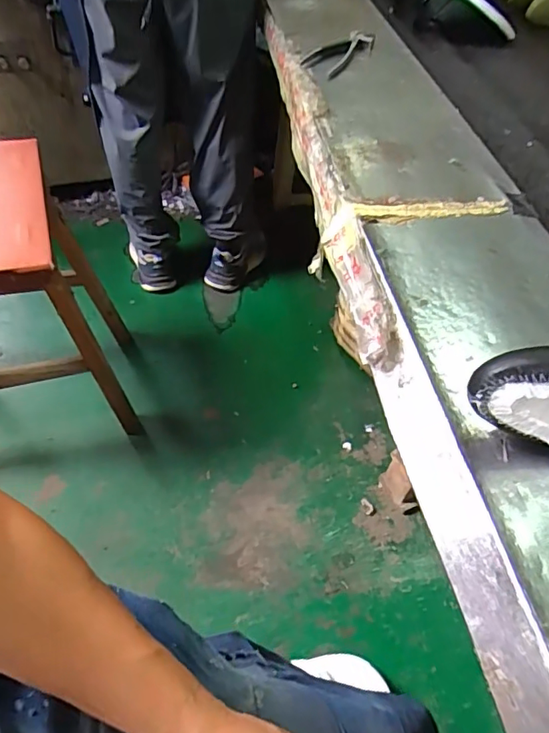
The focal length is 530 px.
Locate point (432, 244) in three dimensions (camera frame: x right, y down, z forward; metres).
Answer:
(0.175, -0.135, 0.592)

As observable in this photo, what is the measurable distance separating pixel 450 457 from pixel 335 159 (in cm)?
43.8

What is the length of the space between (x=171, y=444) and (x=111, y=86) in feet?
2.598

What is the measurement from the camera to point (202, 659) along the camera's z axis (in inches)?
18.42

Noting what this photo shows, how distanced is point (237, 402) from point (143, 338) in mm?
296

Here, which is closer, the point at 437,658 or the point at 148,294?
the point at 437,658

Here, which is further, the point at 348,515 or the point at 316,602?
the point at 348,515

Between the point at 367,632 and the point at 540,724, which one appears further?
the point at 367,632

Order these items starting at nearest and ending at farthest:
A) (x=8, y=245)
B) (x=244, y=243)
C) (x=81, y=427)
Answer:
(x=8, y=245), (x=81, y=427), (x=244, y=243)

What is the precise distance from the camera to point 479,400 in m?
0.385

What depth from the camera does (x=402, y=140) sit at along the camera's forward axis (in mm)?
761

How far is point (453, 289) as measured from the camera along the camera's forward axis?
54.5cm

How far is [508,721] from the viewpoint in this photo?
12.71 inches

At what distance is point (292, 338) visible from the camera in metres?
1.424

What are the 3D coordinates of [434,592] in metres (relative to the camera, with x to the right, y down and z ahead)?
(0.308, 0.436, 1.028)

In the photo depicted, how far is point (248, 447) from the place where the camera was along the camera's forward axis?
1.198 meters

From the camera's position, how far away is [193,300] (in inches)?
58.97

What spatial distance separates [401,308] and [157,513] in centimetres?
74.7

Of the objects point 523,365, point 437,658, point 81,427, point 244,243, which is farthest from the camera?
point 244,243

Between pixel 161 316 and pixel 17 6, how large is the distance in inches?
32.89

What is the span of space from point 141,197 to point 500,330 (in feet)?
3.377

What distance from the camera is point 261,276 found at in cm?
165.7

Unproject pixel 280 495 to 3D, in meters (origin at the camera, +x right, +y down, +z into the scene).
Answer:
(0.013, 0.272, 1.121)
